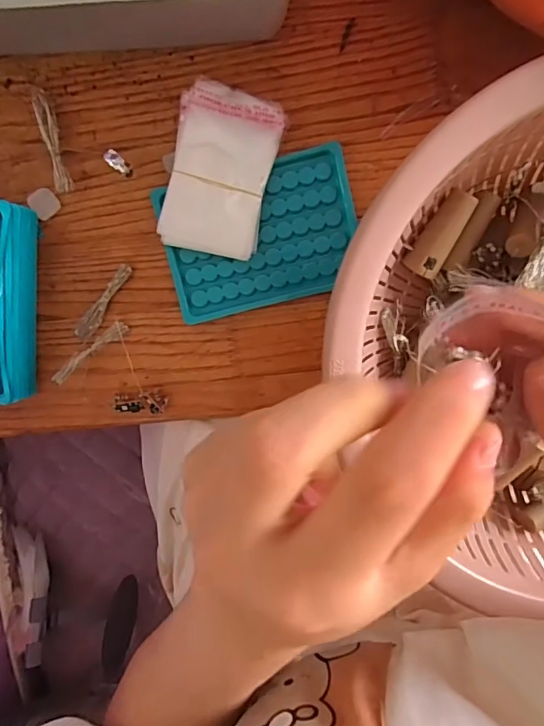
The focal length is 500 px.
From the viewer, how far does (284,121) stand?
0.335 m

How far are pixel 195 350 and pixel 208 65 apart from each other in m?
0.196

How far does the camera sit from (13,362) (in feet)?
1.098

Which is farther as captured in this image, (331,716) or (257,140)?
(257,140)

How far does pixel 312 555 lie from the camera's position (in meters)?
0.113

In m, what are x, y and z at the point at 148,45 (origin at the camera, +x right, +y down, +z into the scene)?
(-0.083, -0.214, 0.335)

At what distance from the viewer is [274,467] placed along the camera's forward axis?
0.105m

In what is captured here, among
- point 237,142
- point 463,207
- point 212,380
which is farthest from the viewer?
point 212,380

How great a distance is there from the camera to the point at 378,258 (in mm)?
232

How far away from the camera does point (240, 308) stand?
14.07 inches

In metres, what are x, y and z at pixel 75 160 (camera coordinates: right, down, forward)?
(-0.138, -0.142, 0.350)

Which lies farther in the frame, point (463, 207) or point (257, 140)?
point (257, 140)

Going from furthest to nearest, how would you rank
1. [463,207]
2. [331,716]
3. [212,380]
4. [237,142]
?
[212,380]
[237,142]
[463,207]
[331,716]

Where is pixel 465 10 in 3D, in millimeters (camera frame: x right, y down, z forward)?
(125, -227, 321)

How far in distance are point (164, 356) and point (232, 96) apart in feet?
0.604

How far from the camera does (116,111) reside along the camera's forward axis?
0.347m

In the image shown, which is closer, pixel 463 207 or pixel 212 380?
pixel 463 207

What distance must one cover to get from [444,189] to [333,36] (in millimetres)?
138

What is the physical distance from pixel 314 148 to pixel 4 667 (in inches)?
21.14

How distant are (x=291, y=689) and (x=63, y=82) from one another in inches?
15.55

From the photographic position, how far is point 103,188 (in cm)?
35.4

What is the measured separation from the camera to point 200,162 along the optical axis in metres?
0.330
